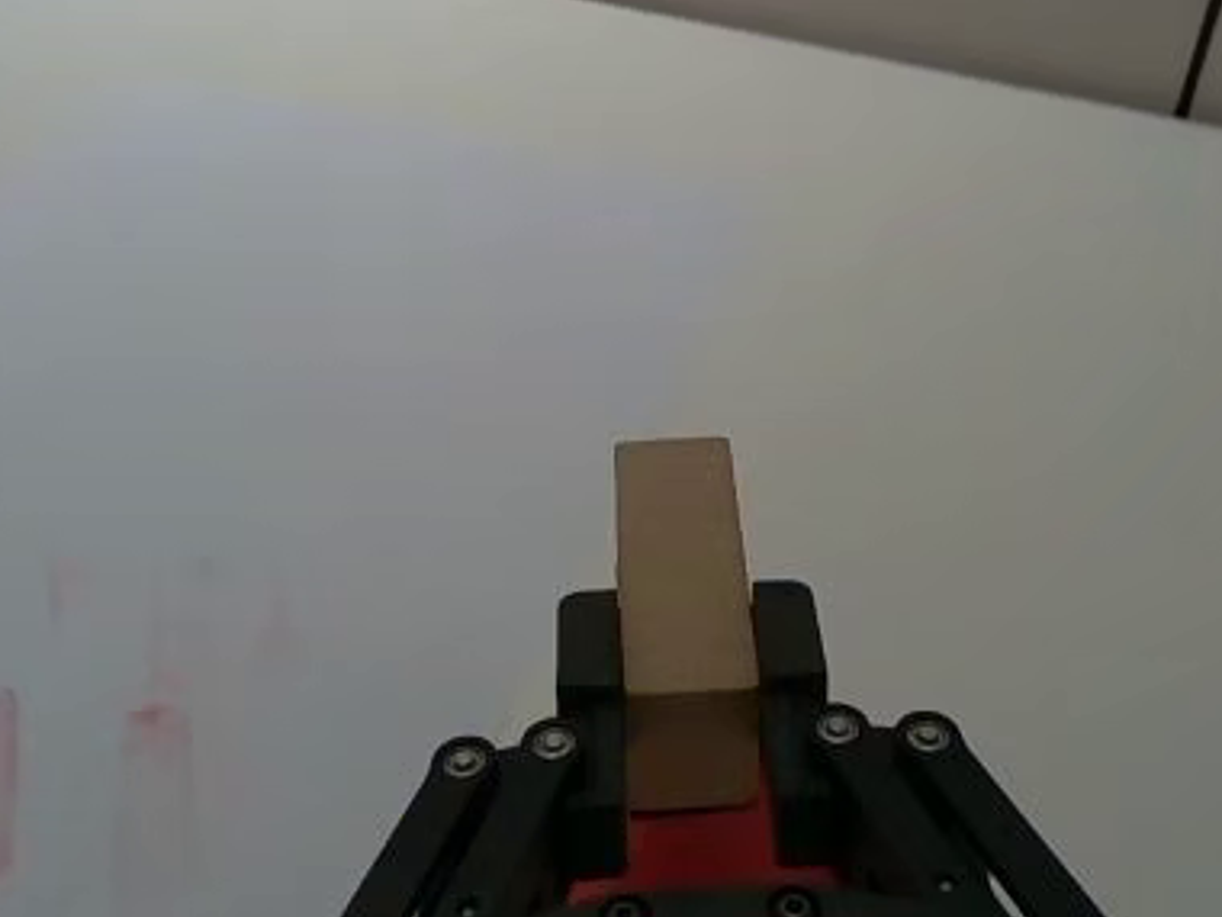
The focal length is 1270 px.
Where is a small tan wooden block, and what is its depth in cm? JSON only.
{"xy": [689, 638], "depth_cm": 16.2}
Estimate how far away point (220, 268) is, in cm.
33.5
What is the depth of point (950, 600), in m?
0.259
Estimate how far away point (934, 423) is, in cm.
30.2
